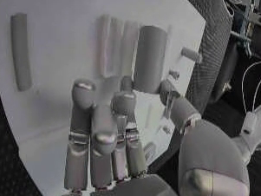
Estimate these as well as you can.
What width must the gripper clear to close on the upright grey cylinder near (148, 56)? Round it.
The upright grey cylinder near (148, 56): about 3 centimeters.

